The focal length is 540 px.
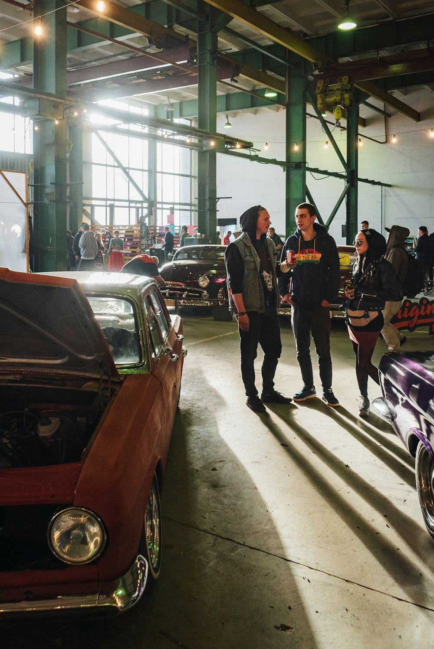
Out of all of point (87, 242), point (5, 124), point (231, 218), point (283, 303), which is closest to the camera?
point (283, 303)

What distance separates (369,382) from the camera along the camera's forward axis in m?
6.06

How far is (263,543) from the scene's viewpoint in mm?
2807

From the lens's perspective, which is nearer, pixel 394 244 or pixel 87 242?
pixel 394 244

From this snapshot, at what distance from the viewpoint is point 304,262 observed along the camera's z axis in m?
5.00

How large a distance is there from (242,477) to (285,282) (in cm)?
220

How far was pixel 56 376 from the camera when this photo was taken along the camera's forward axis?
8.77ft

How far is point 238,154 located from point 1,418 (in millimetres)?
14282

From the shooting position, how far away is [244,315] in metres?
4.76

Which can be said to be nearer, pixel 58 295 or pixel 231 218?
pixel 58 295

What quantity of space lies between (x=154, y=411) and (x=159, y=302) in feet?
5.38

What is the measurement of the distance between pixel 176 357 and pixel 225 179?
2691 cm

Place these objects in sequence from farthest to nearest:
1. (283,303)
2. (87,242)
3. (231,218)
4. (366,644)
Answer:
(231,218) > (87,242) > (283,303) > (366,644)

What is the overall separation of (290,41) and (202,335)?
9.40 meters

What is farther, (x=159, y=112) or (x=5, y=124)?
(x=159, y=112)

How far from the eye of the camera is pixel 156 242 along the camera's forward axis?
2255 centimetres

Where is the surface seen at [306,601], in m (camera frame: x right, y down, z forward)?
(0.39, 1.20, 2.34)

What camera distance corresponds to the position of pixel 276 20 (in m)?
15.6

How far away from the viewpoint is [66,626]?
7.21ft

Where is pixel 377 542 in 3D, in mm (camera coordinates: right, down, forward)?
(842, 1140, 2828)

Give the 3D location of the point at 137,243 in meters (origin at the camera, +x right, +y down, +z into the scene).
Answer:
(-3.25, -3.30, 22.08)

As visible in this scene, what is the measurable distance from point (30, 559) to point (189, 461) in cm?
191

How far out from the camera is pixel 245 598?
2.36m
